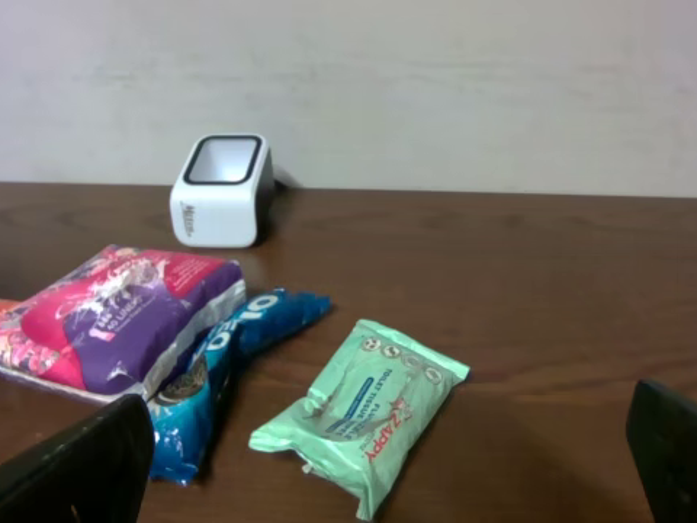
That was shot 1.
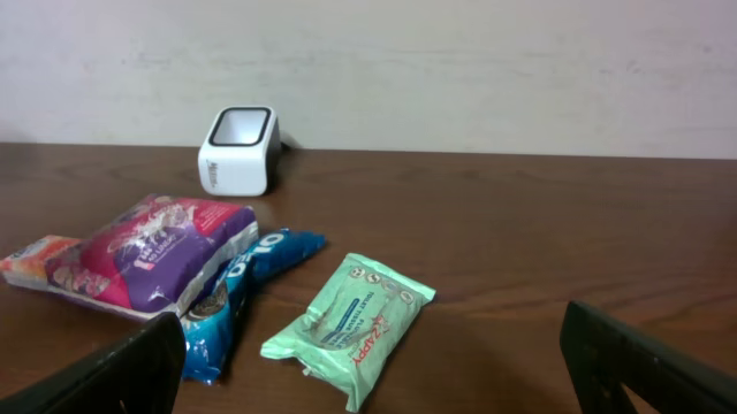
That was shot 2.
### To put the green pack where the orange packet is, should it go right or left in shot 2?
Left.

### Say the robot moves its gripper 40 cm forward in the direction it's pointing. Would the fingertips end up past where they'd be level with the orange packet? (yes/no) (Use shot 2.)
Yes.

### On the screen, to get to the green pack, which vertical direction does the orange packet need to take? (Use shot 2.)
Down.

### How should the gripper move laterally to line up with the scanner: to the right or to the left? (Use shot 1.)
Left.

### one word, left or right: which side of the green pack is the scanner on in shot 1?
Left.

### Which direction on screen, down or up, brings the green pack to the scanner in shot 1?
Up.

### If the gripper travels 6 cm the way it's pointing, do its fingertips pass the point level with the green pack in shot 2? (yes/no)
No.

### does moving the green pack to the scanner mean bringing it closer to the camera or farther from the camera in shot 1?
Farther.

